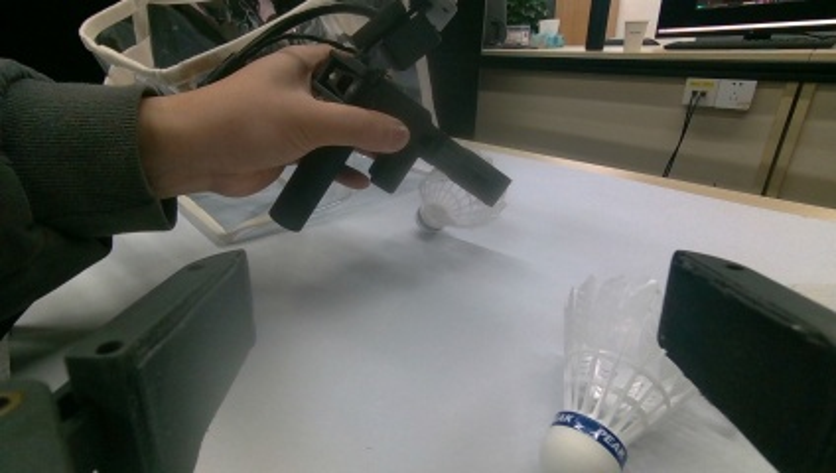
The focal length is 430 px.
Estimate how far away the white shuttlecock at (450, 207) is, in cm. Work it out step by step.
Physical size ≈ 5.5 cm
Edges: (420, 195), (485, 222)
Size in the image = √((485 − 420)² + (222 − 195)²) = 70 px
Distance = focal length × physical size / size in the image = 430 × 5.5 / 70 = 33.8 cm
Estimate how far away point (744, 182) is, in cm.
126.6
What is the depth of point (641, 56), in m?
1.285
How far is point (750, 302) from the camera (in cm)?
7.3
